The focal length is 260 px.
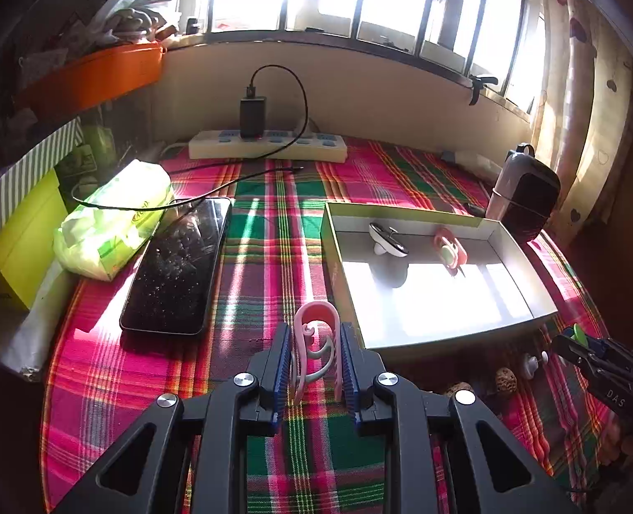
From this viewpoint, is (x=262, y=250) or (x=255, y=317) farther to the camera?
(x=262, y=250)

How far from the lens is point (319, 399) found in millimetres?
146

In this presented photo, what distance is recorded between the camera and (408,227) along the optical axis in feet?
0.876

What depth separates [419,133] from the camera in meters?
0.506

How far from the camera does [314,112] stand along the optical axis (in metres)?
0.457

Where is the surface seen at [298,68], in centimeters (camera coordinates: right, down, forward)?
(-3.3, -36.1, 39.0)

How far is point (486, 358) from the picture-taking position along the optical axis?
0.175 meters

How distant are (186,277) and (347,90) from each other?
1.508ft

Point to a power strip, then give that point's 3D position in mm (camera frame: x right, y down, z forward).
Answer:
(268, 147), at (-73, -170, 366)

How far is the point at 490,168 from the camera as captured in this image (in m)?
0.437

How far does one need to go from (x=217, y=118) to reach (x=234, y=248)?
36.0 centimetres

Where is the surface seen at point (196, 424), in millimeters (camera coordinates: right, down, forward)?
(-36, 50, 58)

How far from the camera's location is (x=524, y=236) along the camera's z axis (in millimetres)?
306

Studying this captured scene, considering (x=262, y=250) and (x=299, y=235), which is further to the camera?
(x=299, y=235)

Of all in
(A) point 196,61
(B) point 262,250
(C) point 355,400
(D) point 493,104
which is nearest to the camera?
(C) point 355,400

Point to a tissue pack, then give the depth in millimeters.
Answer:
(111, 220), 176 millimeters

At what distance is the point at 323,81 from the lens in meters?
0.415

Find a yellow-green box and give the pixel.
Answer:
(24, 232)

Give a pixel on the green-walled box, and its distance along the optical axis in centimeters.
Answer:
[335, 249], 19.6 centimeters

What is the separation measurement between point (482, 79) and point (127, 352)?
777 millimetres

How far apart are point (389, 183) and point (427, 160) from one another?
0.692 ft

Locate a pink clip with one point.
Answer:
(316, 340)

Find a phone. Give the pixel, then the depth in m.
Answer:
(177, 269), 0.188 m
